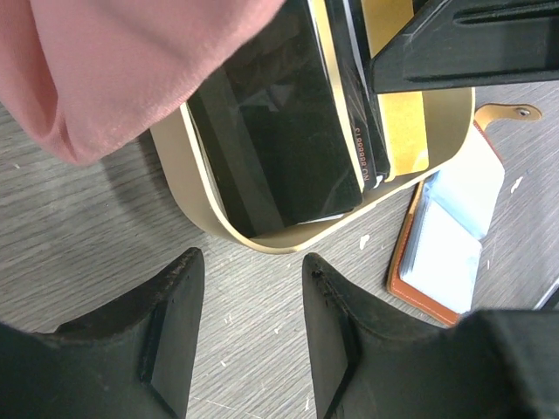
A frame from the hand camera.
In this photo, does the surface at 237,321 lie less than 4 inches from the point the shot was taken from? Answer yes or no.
No

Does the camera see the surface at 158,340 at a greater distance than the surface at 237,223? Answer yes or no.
No

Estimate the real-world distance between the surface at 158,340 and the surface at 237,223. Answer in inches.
Around 3.5 inches

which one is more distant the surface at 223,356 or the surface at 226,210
The surface at 223,356

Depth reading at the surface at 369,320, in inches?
Around 3.1 inches

